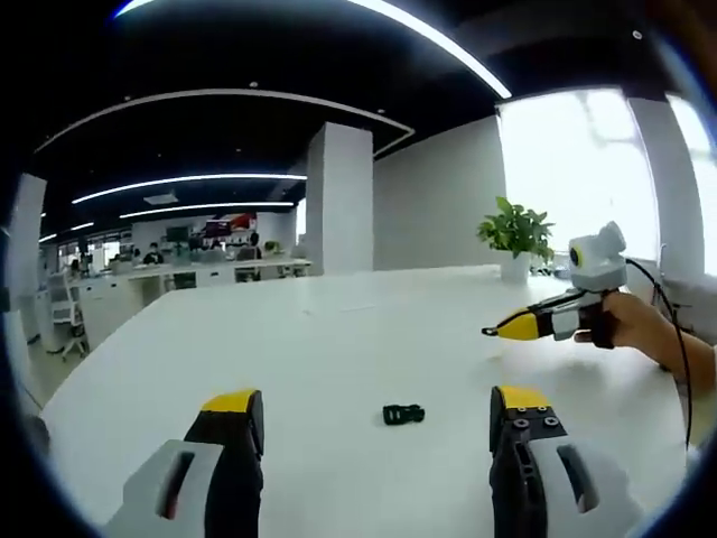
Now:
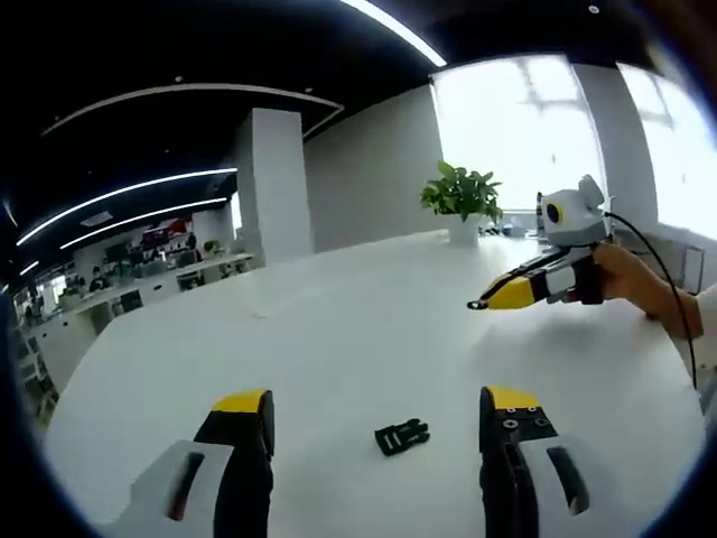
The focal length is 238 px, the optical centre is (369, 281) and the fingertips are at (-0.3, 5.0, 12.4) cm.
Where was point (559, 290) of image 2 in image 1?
[564, 331]
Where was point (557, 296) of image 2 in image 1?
[562, 335]
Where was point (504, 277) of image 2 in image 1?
[522, 311]
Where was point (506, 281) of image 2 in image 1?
[520, 315]
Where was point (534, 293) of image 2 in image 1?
[539, 329]
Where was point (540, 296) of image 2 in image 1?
[545, 333]
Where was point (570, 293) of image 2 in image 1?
[579, 334]
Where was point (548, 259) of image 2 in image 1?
[564, 299]
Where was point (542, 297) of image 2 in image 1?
[548, 334]
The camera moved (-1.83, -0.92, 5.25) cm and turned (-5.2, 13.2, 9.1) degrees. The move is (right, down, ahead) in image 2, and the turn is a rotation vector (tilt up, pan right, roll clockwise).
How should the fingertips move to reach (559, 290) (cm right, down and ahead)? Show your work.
In image 1: (564, 331)
Lens distortion: too large to triangulate
Depth by eye: about 17.7 cm
Right of the camera: about 18.6 cm
Down from the camera: about 0.9 cm
From the fingertips = (right, down, depth) - fingertips = (18.6, 0.9, 17.7) - (-0.3, 5.0, 12.4) = (18.9, -4.1, 5.3) cm
Would closing now pinch that exact spot? no
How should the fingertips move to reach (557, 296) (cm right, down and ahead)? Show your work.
In image 1: (562, 335)
Lens distortion: too large to triangulate
Depth by eye: about 19.9 cm
Right of the camera: about 20.5 cm
Down from the camera: about 1.6 cm
From the fingertips = (right, down, depth) - fingertips = (20.5, 1.6, 19.9) - (-0.3, 5.0, 12.4) = (20.8, -3.4, 7.5) cm
Would closing now pinch that exact spot? no
